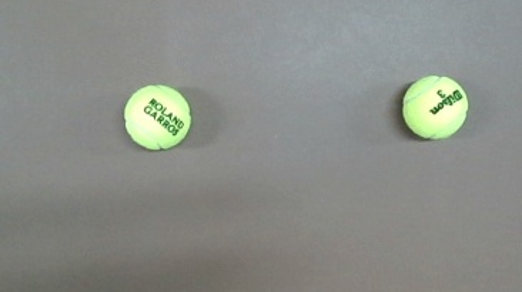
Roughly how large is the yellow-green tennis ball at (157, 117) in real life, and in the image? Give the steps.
Real size ~ 6.6 cm
Edge pixels: (124, 117), (190, 117)
Apparent size = 190 - 124 = 66 px
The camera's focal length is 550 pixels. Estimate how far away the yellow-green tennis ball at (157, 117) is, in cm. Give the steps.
Distance from the camera = focal length * real size / apparent size = 550 * 6.6 / 66 = 55.0 cm
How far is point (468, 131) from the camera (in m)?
0.636
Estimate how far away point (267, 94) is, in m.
0.620
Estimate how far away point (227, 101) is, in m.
0.619
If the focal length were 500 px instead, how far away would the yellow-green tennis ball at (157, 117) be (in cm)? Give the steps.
Distance from the camera = focal length * real size / apparent size = 500 * 6.6 / 66 = 50.0 cm
